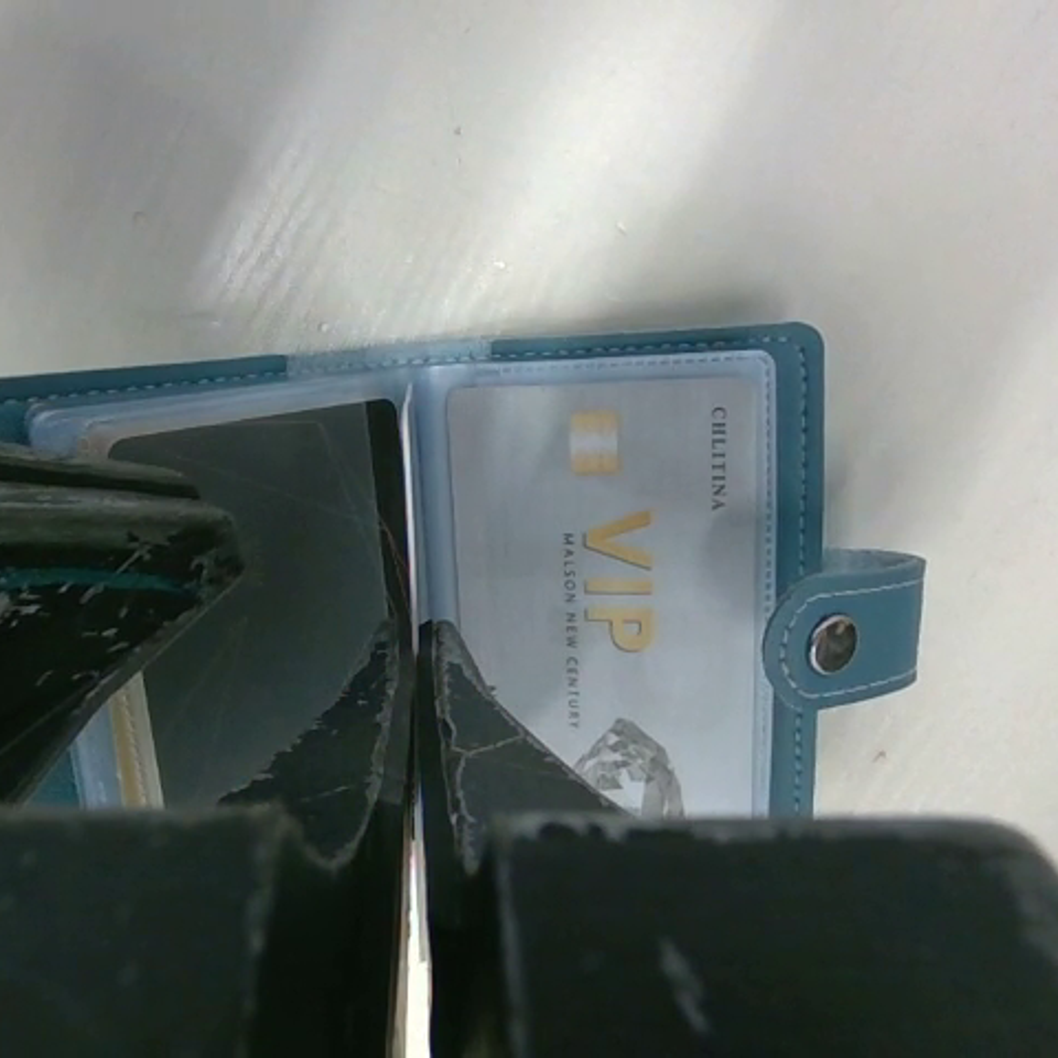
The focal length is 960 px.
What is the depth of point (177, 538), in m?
0.12
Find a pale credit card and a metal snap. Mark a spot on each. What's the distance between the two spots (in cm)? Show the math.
Pale credit card: pixel (607, 472), depth ~ 16.9 cm
Metal snap: pixel (836, 638), depth ~ 14.9 cm
Offset across the image ~ 4.2 cm
Depth offset = 16.9 - 14.9 = 2.0 cm
Straight-line distance = sqrt(offset across the image**2 + depth offset**2) = sqrt(4.2**2 + 2.0**2) = 4.7 cm
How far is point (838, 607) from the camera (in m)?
0.15
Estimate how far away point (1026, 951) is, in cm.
3.1
